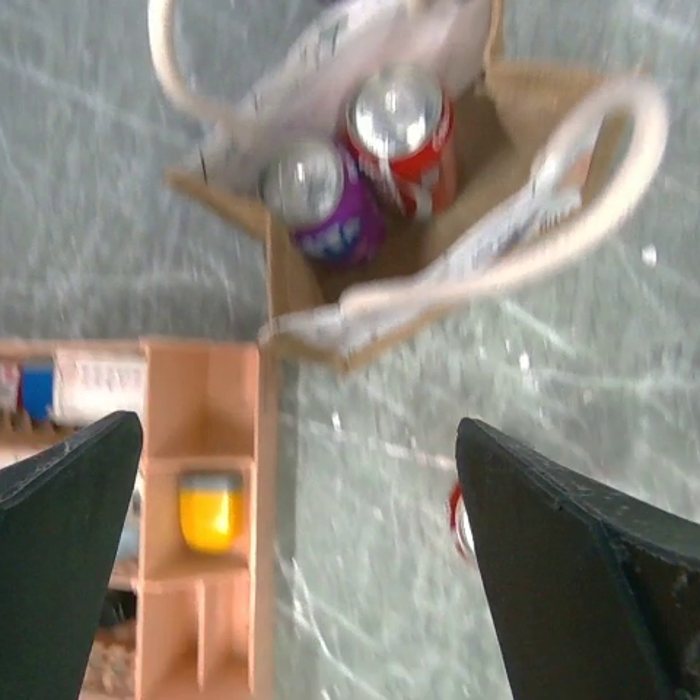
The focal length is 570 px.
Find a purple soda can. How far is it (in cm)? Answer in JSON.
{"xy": [314, 188], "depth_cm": 33.0}
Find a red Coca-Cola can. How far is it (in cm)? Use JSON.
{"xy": [398, 113], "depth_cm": 31.7}
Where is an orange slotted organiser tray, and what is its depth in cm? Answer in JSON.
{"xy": [197, 640], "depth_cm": 43.4}
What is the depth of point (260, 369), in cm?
41.6
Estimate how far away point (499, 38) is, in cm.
27.9
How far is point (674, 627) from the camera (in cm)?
6.5
